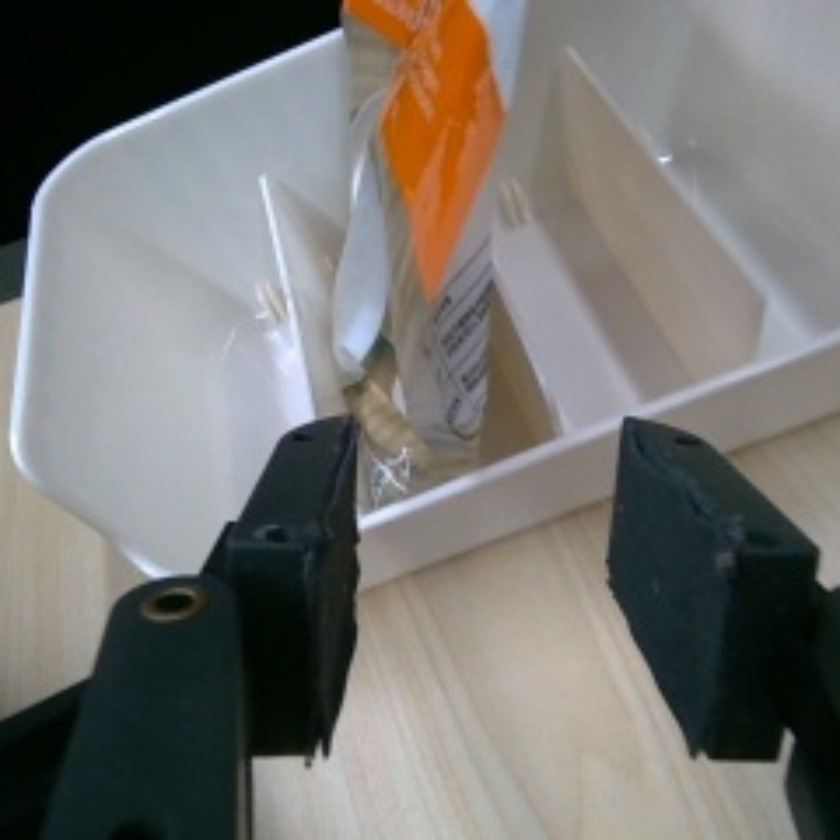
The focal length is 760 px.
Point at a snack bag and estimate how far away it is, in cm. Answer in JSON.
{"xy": [432, 47], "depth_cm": 14.3}
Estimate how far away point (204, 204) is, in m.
0.26
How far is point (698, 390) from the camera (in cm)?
17.4
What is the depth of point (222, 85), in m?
0.23
